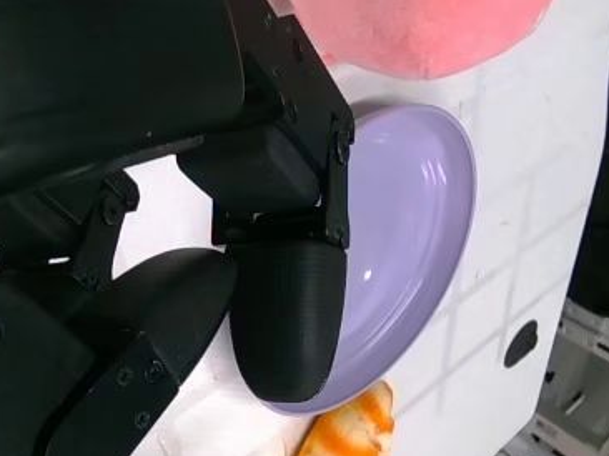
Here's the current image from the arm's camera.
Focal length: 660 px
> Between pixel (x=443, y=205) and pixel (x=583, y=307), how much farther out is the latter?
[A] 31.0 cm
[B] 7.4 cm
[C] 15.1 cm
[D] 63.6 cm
[D]
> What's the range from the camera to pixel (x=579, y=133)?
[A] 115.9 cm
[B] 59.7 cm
[B]
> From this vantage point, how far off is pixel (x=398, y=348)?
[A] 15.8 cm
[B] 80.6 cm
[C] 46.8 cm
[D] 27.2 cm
[C]
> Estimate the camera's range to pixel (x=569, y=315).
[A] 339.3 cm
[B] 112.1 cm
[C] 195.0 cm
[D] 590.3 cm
[B]
